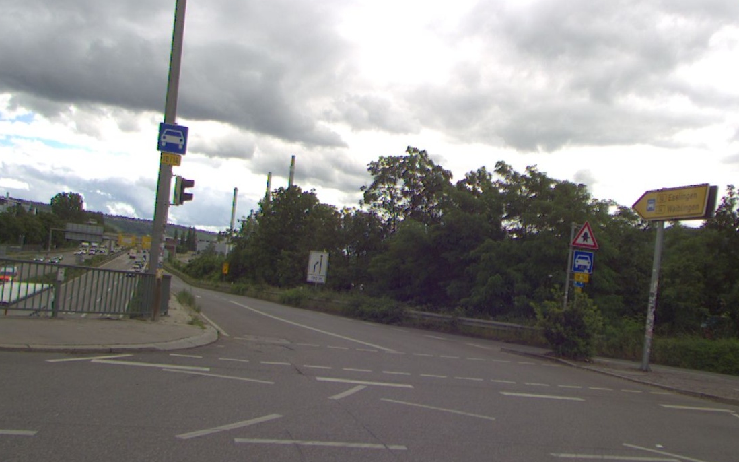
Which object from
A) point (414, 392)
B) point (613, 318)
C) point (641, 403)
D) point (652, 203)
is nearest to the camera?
point (414, 392)

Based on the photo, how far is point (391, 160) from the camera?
4954 centimetres

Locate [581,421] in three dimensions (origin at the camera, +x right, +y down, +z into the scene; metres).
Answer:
(2.77, 2.38, 8.36)

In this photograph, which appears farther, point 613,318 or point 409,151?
point 409,151

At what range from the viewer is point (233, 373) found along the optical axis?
30.8ft

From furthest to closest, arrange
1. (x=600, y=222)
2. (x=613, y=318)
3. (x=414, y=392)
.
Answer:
1. (x=600, y=222)
2. (x=613, y=318)
3. (x=414, y=392)

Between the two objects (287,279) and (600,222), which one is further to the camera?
(287,279)

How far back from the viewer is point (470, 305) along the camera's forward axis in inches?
1211

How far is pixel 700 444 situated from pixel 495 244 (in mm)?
24907

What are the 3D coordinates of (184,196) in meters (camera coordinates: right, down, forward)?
(-3.97, -0.70, 14.74)

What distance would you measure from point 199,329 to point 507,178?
24270 millimetres

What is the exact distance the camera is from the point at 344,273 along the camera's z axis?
4753 centimetres

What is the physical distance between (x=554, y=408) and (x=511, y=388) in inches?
69.8

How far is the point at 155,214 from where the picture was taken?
56.9ft

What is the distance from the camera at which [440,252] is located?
3488cm

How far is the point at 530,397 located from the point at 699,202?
8924 millimetres

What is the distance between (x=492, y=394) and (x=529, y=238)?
79.5 feet

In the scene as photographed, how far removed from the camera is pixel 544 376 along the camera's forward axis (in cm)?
1325

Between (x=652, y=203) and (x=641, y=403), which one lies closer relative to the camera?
(x=641, y=403)

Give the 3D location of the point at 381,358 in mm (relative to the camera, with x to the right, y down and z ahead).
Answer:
(254, 2530, 13537)

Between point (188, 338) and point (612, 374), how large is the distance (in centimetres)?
961

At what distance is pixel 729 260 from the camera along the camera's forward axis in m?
27.4

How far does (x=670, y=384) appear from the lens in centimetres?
1394
